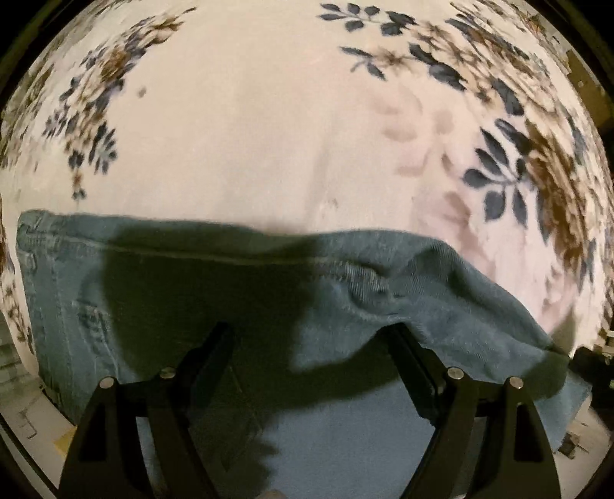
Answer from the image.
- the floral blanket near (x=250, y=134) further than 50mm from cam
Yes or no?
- Yes.
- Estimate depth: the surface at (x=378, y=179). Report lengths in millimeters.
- 123mm.
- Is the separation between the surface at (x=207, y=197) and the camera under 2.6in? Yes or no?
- No.
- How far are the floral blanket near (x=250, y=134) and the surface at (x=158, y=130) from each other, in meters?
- 0.075m.
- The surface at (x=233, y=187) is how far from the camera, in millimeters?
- 122mm.
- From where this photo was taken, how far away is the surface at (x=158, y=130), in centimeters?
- 12.1cm.
